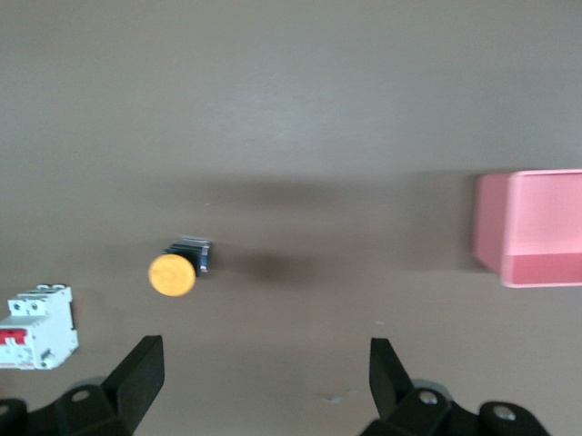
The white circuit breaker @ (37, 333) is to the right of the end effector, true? No.
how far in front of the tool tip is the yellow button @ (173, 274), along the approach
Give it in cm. 14.6
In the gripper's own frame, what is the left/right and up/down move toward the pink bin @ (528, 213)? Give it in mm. 273 to the right; 40 up
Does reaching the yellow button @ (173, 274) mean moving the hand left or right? left
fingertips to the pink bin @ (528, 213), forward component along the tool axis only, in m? 0.224
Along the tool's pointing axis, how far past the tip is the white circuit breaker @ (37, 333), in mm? 170
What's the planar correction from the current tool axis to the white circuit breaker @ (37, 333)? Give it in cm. 23.6 to the left; 7.1 down
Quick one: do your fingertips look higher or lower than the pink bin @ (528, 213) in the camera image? Lower.
